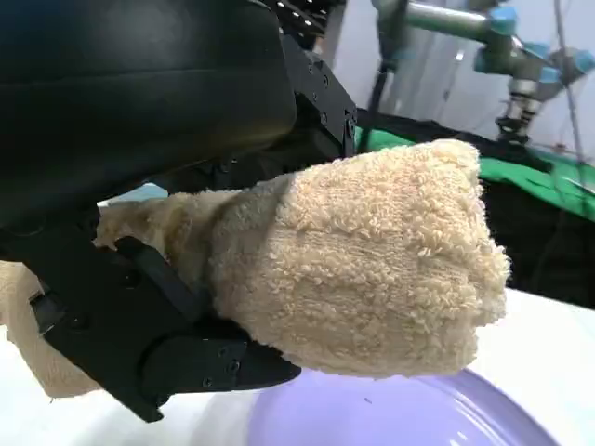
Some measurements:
The camera is separated from point (535, 106) by 1078 mm.
The camera is separated from the plate @ (410, 413) by 249 mm.
The camera is separated from point (565, 390) by 312 mm.
The camera is separated from point (449, 80) by 1706 mm.
The camera is separated from point (402, 124) by 1071 mm.
The camera is separated from point (365, 18) by 1711 mm.
The z-distance from the camera to point (488, 82) is 1655 mm.
